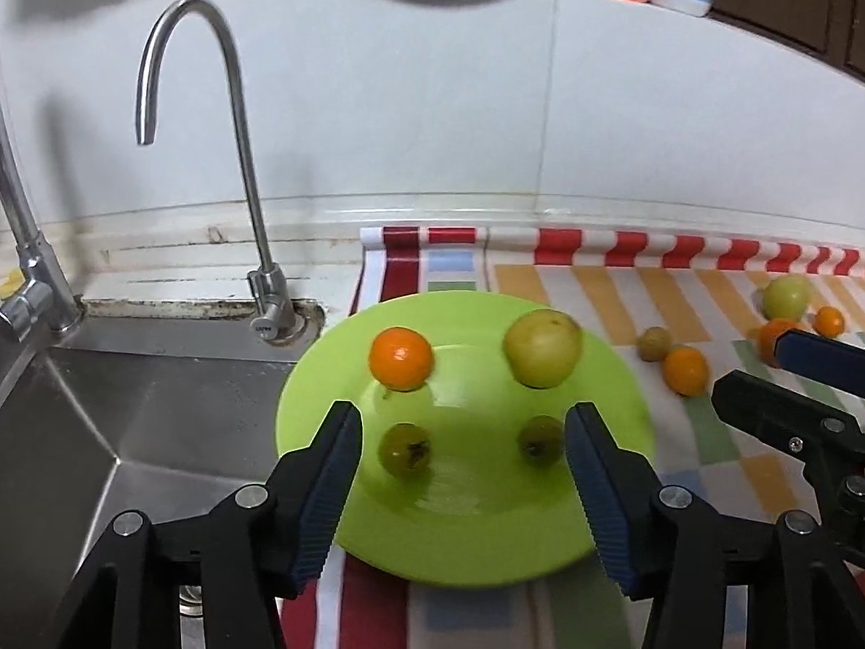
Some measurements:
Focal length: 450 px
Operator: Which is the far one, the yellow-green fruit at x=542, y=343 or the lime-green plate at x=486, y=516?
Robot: The yellow-green fruit.
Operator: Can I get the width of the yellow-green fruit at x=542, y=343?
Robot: About 48 mm.
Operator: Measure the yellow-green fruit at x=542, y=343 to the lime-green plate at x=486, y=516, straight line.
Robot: About 106 mm.
